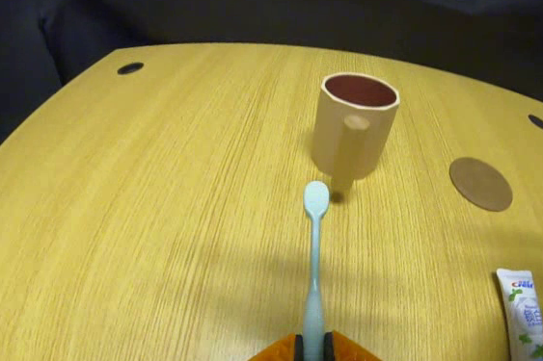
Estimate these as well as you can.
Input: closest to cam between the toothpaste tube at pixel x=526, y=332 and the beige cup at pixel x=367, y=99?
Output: the toothpaste tube
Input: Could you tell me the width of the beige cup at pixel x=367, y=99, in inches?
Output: 2.7 inches
